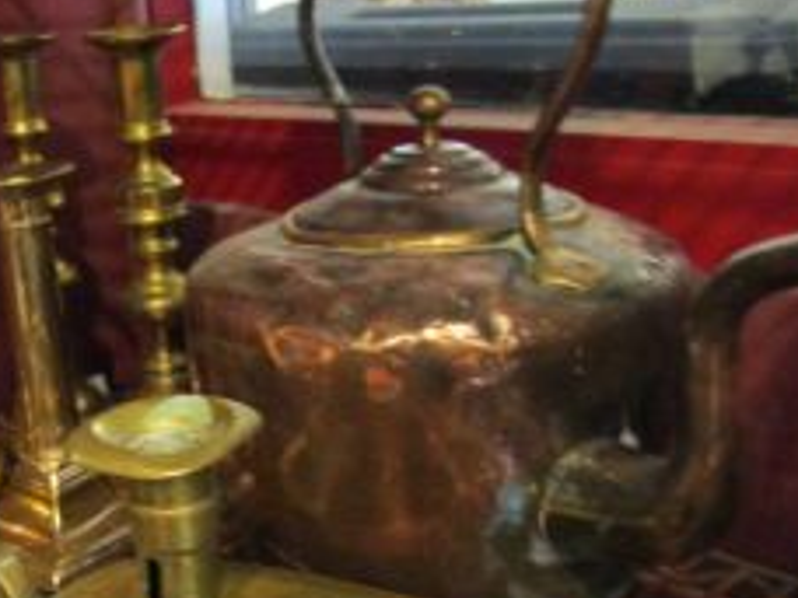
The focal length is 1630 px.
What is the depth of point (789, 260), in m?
0.465
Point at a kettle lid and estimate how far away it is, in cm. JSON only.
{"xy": [421, 197], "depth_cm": 56.3}
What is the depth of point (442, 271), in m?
0.535
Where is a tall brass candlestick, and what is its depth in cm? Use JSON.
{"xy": [43, 393], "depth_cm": 69.1}
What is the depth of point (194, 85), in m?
0.884
